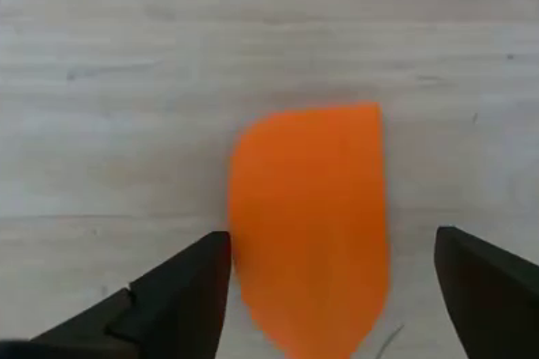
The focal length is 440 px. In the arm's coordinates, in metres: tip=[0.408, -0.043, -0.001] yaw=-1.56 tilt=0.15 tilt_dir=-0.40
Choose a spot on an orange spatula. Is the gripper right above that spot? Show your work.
Orange spatula: pixel (306, 169)
Going straight down, the gripper lands at: (328, 242)
Error right in the image ≈ -0.006 m
Error up in the image ≈ 0.019 m
Image right, in the arm's axes = (cos(yaw), sin(yaw)) = (cos(-1.56), sin(-1.56)) = (0.011, -1.000)
Image up, in the arm's axes = (-sin(yaw), cos(yaw)) = (1.000, 0.011)
Move = error right * image right + error up * image up = -0.006 * (0.011, -1.000) + 0.019 * (1.000, 0.011) = (0.019, 0.006) m
Target = tip + move = (0.408, -0.043) + (0.019, 0.006) = (0.427, -0.037) m
Distance to move = sqrt(0.019^2 + 0.006^2) = 0.01992 m
Lined up (within 0.02 m)? 0.01992 < 0.02, so yes
